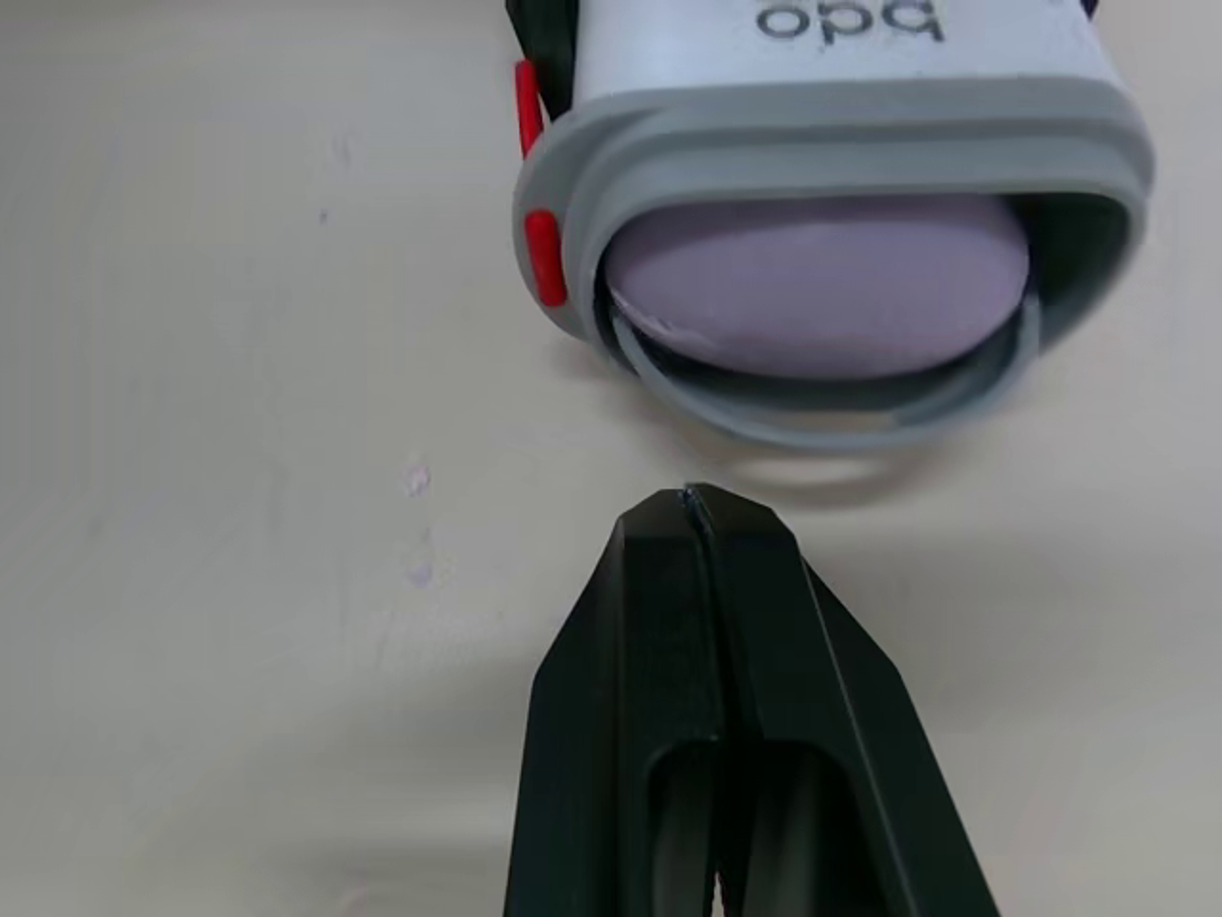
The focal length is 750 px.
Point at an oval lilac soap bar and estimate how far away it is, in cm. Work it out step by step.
Position in the image: (837, 287)
Edges: (614, 295), (1026, 284)
Size in pixels = √((1026 − 614)² + (295 − 284)²) = 412 px
True size ≈ 4.9 cm
Distance from the camera = focal length × true size / size in pixels = 750 × 4.9 / 412 = 8.9 cm
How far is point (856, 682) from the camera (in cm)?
6.4
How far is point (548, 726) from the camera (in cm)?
6.2
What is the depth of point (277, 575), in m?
0.111
